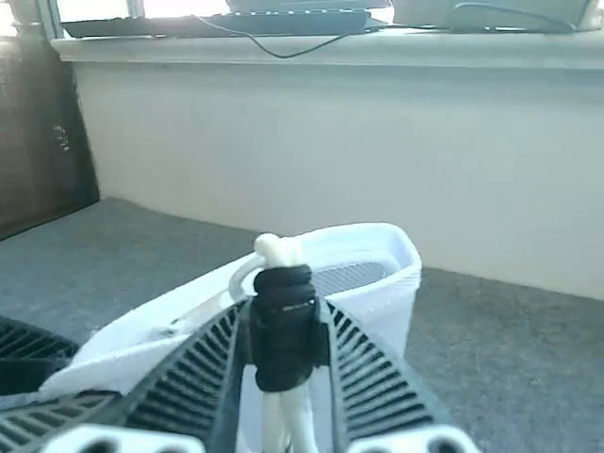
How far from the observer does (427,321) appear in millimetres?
440

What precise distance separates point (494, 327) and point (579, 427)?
12.0cm

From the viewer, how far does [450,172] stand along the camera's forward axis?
0.484 metres

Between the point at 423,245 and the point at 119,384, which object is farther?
the point at 423,245

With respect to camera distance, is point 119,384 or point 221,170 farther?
point 221,170

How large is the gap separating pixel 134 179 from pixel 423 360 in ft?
1.831

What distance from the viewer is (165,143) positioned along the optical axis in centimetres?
65.4

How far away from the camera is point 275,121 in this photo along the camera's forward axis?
1.810 ft

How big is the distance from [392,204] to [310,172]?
0.376 feet

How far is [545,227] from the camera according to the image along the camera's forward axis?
1.531 feet

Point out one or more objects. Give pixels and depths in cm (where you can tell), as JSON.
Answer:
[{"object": "dark cabinet", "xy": [39, 123], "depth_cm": 67.5}, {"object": "black wrapped cord knot", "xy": [282, 326]}, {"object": "small white bead", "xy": [269, 248], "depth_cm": 12.8}, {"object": "cable", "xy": [279, 56]}, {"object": "pale wall", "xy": [377, 142], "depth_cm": 50.4}]

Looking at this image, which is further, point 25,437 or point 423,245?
point 423,245

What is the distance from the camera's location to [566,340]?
1.336ft

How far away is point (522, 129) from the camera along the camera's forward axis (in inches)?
17.15

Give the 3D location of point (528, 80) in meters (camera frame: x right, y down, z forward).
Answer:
(0.209, -0.142, 0.414)

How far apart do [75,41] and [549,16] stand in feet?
2.019

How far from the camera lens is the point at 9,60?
0.622m

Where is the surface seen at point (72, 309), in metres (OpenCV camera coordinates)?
(-0.266, 0.091, 0.472)
